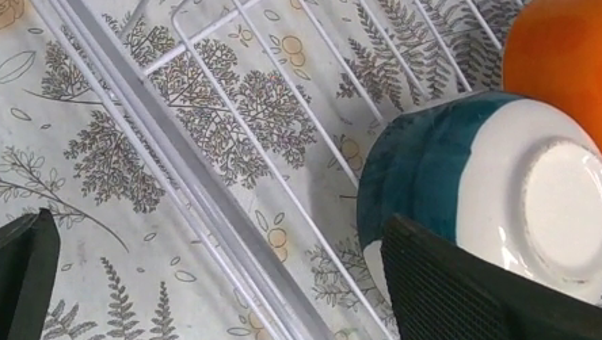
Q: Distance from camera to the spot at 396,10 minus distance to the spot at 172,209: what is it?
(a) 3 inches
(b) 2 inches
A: a
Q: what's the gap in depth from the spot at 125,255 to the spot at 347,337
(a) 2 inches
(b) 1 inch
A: a
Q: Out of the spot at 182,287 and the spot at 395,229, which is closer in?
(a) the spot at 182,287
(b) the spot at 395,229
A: b
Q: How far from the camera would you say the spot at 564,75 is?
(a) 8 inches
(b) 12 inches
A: b
